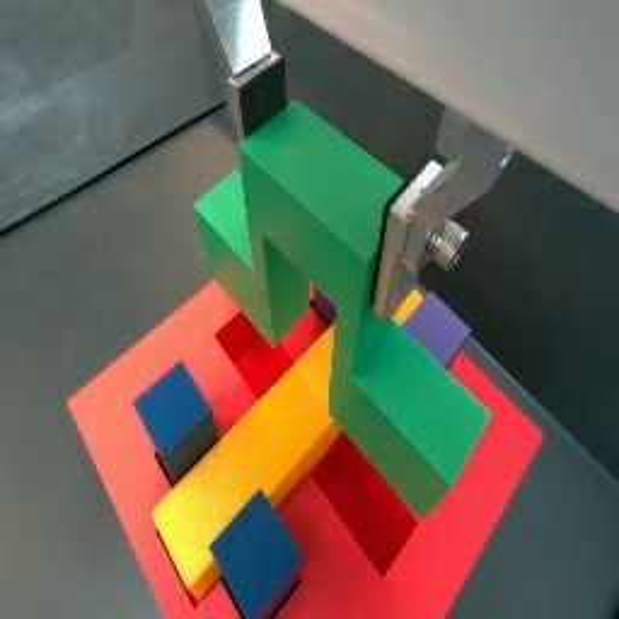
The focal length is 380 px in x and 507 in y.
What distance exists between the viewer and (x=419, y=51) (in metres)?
0.072

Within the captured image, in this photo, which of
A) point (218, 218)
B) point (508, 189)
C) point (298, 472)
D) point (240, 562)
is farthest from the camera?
point (508, 189)

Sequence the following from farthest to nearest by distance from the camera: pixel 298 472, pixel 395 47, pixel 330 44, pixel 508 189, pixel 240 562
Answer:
1. pixel 330 44
2. pixel 508 189
3. pixel 298 472
4. pixel 240 562
5. pixel 395 47

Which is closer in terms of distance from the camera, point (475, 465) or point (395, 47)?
point (395, 47)

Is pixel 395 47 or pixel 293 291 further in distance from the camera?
pixel 293 291

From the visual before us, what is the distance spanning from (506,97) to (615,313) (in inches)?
10.71

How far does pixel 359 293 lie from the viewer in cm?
12.7

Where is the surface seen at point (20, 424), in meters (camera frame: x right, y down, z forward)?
(-0.224, 0.069, 0.297)

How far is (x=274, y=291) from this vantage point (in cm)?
18.9

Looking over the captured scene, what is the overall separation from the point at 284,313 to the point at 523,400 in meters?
0.240

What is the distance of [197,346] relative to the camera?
0.894 ft

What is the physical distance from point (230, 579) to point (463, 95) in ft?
0.523

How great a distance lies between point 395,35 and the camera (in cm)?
7.4

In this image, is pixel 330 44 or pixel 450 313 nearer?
pixel 450 313

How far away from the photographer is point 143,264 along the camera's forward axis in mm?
371

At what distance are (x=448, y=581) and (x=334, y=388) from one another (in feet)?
0.376

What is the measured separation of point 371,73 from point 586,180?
32.0 cm

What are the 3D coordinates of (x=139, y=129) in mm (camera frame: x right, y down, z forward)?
(-192, -158, 439)

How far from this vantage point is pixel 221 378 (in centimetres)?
26.2

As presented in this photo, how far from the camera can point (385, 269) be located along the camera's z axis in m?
0.117

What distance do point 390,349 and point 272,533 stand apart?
8.2cm

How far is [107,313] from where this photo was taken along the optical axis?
0.345 metres

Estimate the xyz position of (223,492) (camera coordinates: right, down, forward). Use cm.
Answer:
(-4.2, 7.4, 20.1)
